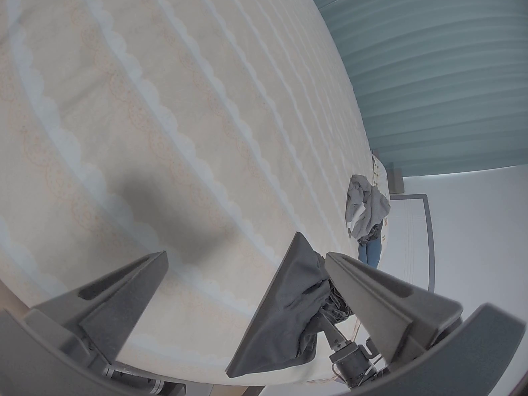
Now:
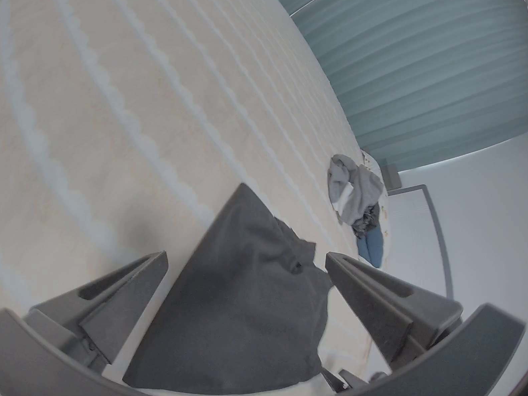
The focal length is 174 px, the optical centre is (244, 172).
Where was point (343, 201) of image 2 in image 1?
[355, 219]
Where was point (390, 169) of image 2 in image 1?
[395, 173]
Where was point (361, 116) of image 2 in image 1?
[375, 120]
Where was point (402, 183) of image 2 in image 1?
[405, 189]
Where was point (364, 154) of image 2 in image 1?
[374, 159]
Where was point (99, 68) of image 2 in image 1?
[201, 160]
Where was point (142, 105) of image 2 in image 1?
[241, 192]
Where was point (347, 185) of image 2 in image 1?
[361, 205]
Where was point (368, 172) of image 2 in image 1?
[379, 194]
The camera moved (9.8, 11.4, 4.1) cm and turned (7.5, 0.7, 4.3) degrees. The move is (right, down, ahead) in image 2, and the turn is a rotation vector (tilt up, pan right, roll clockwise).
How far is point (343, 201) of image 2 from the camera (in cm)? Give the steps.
Match in image 1: (355, 219)
Lens distortion: too large to triangulate
Depth by eye ≈ 44.1 cm
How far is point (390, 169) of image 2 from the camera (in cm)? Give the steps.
Match in image 1: (395, 173)
Lens distortion: too large to triangulate
Depth by eye ≈ 134.6 cm
